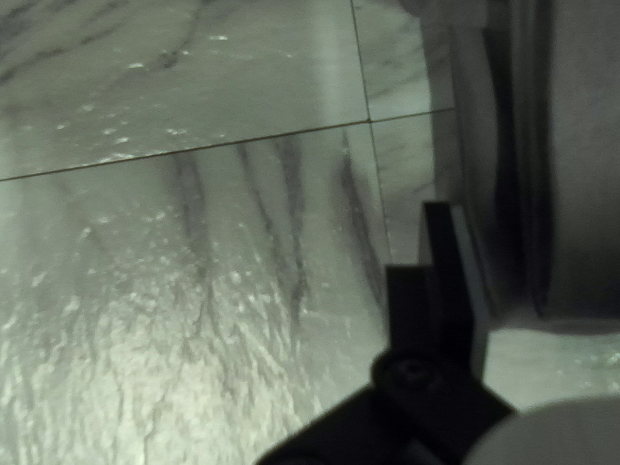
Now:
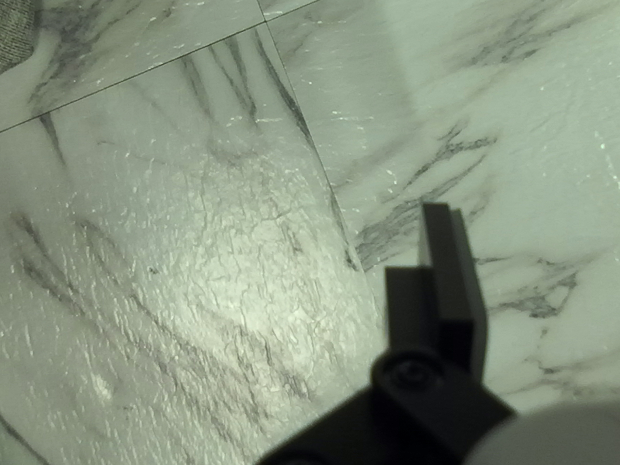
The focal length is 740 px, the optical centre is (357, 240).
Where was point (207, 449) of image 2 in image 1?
out of view
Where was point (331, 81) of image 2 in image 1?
hidden
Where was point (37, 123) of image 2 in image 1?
out of view
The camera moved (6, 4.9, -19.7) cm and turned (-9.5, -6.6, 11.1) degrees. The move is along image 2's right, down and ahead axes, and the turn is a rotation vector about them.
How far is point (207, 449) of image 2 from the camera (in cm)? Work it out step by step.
Match in image 1: out of view, so can't triangulate
Depth by eye ≈ 43.5 cm
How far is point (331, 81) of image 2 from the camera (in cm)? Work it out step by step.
Match in image 1: hidden, so can't triangulate
Depth by eye ≈ 36.8 cm
